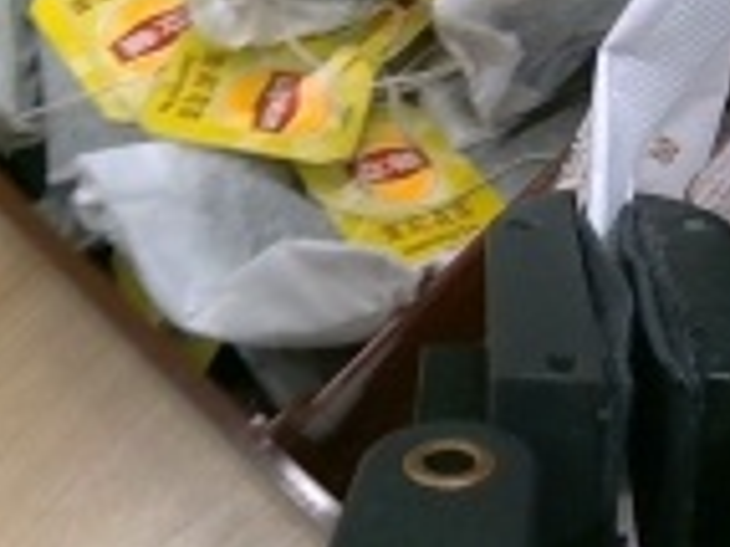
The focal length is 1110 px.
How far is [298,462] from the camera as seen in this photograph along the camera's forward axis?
0.13 meters

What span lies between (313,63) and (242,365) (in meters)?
0.05

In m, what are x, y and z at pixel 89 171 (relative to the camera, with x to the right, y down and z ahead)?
(-0.037, -0.014, 0.156)

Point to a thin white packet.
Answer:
[701,2]

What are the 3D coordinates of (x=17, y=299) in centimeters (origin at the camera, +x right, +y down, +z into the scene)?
(-6.1, 0.4, 20.7)

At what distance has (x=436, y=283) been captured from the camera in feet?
0.47

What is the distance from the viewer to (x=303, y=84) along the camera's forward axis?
0.17 m

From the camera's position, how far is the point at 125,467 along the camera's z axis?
7.59 inches

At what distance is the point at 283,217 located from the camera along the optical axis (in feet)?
0.53

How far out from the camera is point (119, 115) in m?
0.17

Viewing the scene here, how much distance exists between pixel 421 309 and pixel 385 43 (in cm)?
5.7

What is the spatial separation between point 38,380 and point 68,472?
0.70 inches

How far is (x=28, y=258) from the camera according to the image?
210 millimetres

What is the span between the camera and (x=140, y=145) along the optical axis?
0.16 meters
